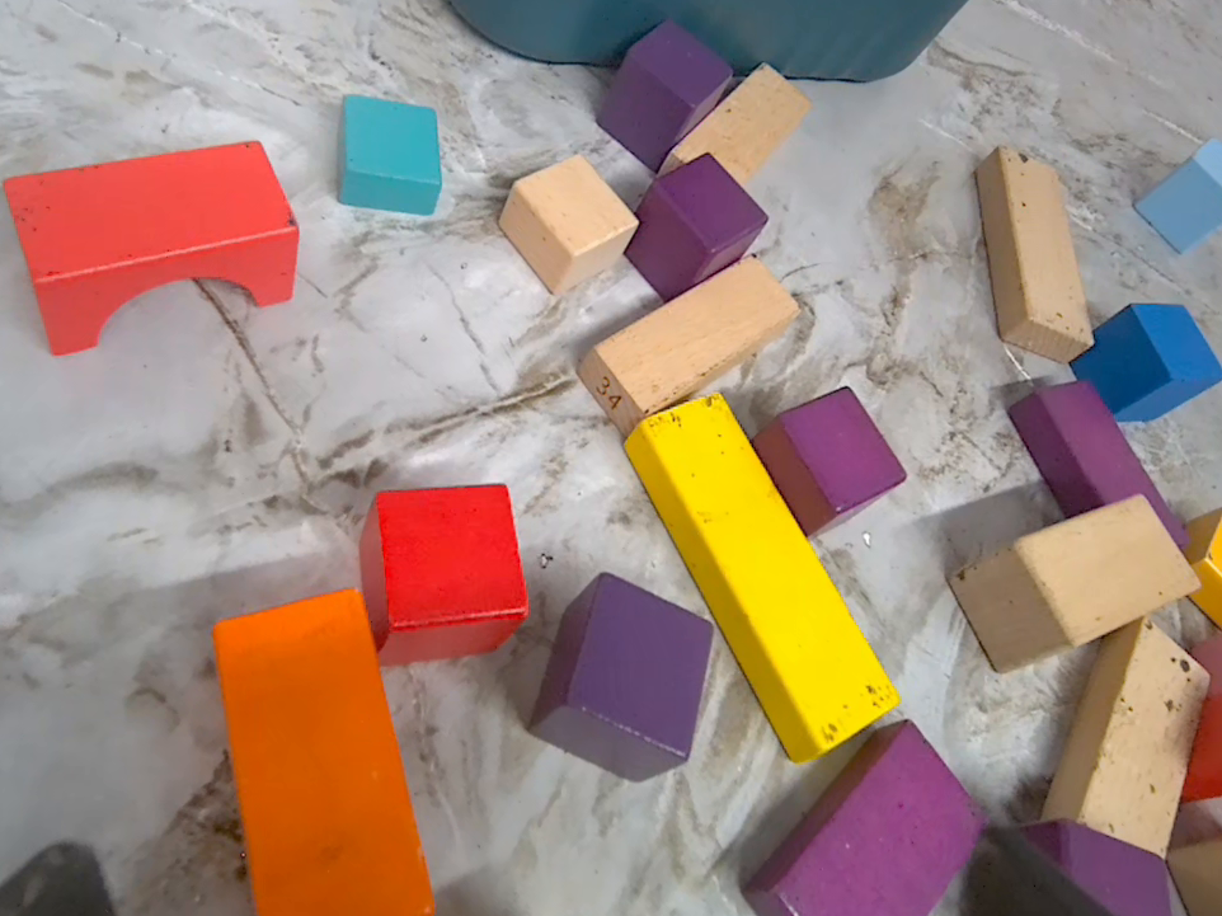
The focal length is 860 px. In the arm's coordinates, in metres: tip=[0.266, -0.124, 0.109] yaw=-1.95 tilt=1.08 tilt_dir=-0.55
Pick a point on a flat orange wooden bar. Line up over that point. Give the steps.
Flat orange wooden bar: pixel (313, 781)
Where the gripper would land: (425, 911)
Offset right in the image ≈ -0.021 m
Offset up in the image ≈ 0.018 m
Image right, in the arm's axes = (cos(yaw), sin(yaw)) = (cos(-1.95), sin(-1.95)) = (-0.370, -0.929)
Image up, in the arm's axes = (-sin(yaw), cos(yaw)) = (0.929, -0.370)
Move = offset right · image right + offset up · image up = -0.021 · (-0.370, -0.929) + 0.018 · (0.929, -0.370) = (0.024, 0.013) m
Target = tip + move = (0.266, -0.124) + (0.024, 0.013) = (0.290, -0.111) m
Distance to move = √(0.024² + 0.013²) = 0.027 m
Lined up before moving (within 0.02 m)? 0.027 ≥ 0.02, so no
